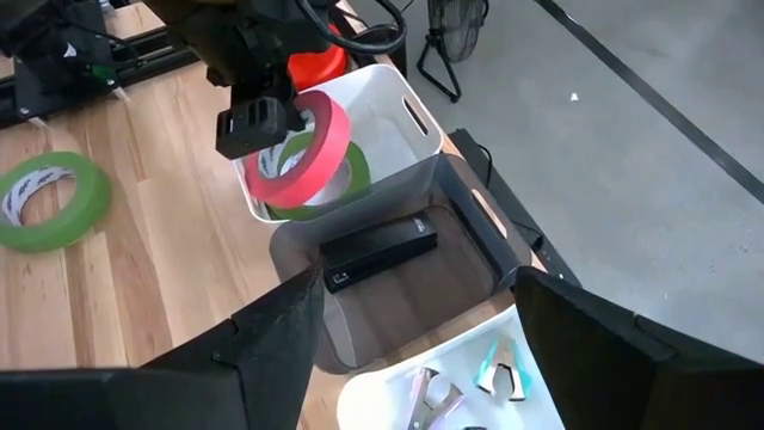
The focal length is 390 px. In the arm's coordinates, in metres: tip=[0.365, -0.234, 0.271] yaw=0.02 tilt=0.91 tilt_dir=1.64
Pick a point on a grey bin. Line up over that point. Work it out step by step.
Grey bin: pixel (478, 256)
Going straight down, the gripper lands at: (417, 394)
Offset right in the picture ~ 0.067 m
Offset up in the picture ~ 0.133 m
Picture right, in the arm's axes = (cos(yaw), sin(yaw)) = (cos(0.02), sin(0.02)) = (1.000, 0.020)
Picture up, in the arm's axes = (-sin(yaw), cos(yaw)) = (-0.020, 1.000)
Move = offset right * picture right + offset up * picture up = 0.067 * (1.000, 0.020) + 0.133 * (-0.020, 1.000) = (0.064, 0.134) m
Target = tip + move = (0.365, -0.234) + (0.064, 0.134) = (0.429, -0.100) m
Distance to move = sqrt(0.064**2 + 0.134**2) = 0.148 m
Lined up already (within 0.02 m)? 0.148 >= 0.02, so no
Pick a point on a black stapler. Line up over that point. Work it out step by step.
Black stapler: pixel (380, 253)
Going straight down, the gripper lands at: (417, 394)
Offset right in the picture ~ -0.033 m
Offset up in the picture ~ 0.119 m
Picture right, in the arm's axes = (cos(yaw), sin(yaw)) = (cos(0.02), sin(0.02)) = (1.000, 0.020)
Picture up, in the arm's axes = (-sin(yaw), cos(yaw)) = (-0.020, 1.000)
Move = offset right * picture right + offset up * picture up = -0.033 * (1.000, 0.020) + 0.119 * (-0.020, 1.000) = (-0.035, 0.118) m
Target = tip + move = (0.365, -0.234) + (-0.035, 0.118) = (0.330, -0.116) m
Distance to move = sqrt((-0.035)**2 + 0.118**2) = 0.123 m
Lined up already (within 0.02 m)? 0.123 >= 0.02, so no
